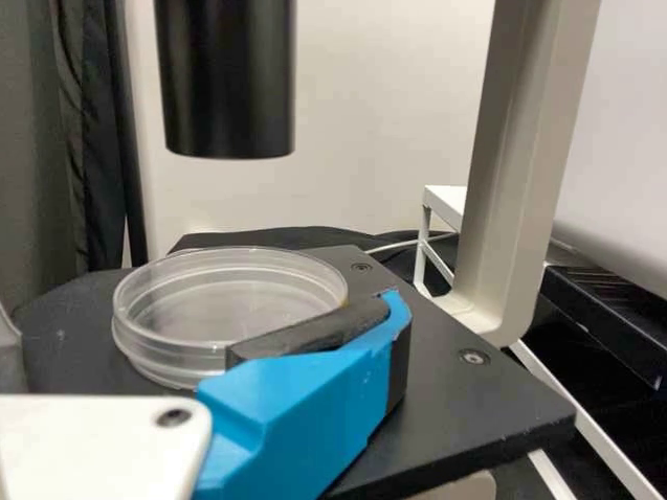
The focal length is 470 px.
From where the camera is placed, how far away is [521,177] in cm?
20.1

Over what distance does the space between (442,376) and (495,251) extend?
0.244ft

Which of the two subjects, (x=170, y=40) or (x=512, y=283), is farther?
(x=512, y=283)

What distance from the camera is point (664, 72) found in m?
0.251

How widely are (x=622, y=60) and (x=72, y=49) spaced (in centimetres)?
126.9

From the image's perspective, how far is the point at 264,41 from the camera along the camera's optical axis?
13.5 cm

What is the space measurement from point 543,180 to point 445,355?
8.6cm

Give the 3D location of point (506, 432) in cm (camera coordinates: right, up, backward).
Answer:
(5.2, -5.5, -14.3)

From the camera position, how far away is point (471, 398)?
0.516 feet

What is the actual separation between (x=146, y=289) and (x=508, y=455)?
0.459 ft

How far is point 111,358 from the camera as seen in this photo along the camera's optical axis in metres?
0.169

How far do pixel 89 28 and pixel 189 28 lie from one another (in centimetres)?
126.4

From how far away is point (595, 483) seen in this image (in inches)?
11.72

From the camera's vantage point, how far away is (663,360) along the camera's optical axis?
229 millimetres

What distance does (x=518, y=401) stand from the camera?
0.513ft

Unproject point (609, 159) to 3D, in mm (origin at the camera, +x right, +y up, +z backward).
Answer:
(168, 55, -289)

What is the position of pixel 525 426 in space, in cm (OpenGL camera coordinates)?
(5.9, -5.4, -14.6)

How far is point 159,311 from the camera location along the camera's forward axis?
0.588 feet

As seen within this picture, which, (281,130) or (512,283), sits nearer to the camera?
(281,130)

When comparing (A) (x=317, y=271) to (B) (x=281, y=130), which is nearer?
(B) (x=281, y=130)
